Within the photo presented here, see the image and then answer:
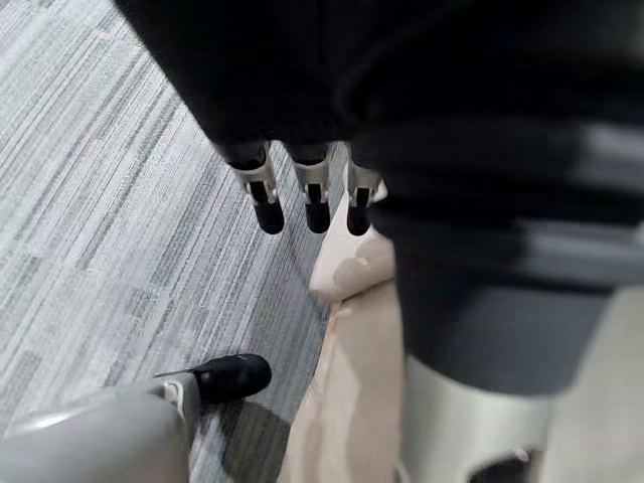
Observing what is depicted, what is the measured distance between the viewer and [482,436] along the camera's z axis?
0.265 ft

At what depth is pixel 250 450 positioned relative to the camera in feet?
1.611

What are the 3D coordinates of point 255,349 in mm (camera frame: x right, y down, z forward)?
(-131, 170, 527)

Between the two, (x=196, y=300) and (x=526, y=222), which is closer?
(x=526, y=222)

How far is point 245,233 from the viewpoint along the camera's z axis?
0.573 meters

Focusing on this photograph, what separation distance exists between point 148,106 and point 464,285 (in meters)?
0.721

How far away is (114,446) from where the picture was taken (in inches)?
7.48

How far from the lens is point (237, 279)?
549 millimetres

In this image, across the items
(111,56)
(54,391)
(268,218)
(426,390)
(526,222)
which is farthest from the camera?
(111,56)

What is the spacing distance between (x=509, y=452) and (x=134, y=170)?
0.661m

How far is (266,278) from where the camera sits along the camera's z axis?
560 millimetres

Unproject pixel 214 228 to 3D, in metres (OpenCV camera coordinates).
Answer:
(-0.214, -0.041, 0.563)

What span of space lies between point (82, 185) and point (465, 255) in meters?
0.675

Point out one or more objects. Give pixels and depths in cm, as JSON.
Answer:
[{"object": "floor", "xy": [101, 201], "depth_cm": 53.5}]

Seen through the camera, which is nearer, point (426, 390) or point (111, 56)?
point (426, 390)

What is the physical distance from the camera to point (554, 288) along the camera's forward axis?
62 mm

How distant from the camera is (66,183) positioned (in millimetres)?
532

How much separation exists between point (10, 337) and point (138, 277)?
0.629ft
